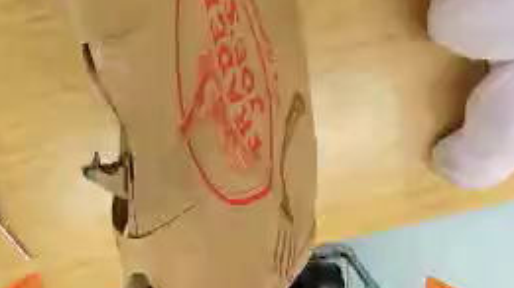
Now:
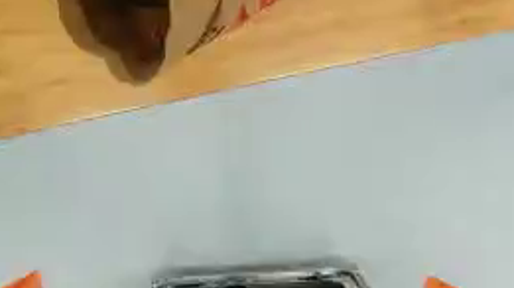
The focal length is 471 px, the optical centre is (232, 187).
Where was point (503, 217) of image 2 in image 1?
[492, 271]
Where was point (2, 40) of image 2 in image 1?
[36, 232]
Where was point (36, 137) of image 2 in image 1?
hidden
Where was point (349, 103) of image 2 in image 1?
hidden
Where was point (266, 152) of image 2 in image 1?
hidden
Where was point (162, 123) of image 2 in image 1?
hidden
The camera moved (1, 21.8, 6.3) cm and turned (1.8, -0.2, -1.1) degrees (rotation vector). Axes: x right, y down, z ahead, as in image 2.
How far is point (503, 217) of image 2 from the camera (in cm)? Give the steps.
Same point in image 1: (492, 271)
Lens distortion: small
Without the rotation = (492, 271) rotated by (-1.8, 0.2, 1.1) degrees = (494, 292)
Parallax in y = 292 - 217 = 75 px
Pixels from centre = 292 - 187 = 105 px
Depth = (focal length × move down - pixels from centre × move ahead) / parallax = (471 × 21.8 - 105 × 6.3) / 75 = (10267.8 - 661.5) / 75 = 9606.3 / 75 = 128.1 cm
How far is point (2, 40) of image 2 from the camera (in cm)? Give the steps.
Same point in image 1: (36, 232)
Lens distortion: small
Without the rotation = (36, 232) rotated by (-1.8, 0.2, 1.1) degrees = (36, 243)
Parallax in y = 243 - 40 = 203 px
Pixels from centre = 243 - 187 = 56 px
Depth = (focal length × move down - pixels from centre × move ahead) / parallax = (471 × 21.8 - 56 × 6.3) / 203 = (10267.8 - 352.8) / 203 = 9915 / 203 = 48.8 cm
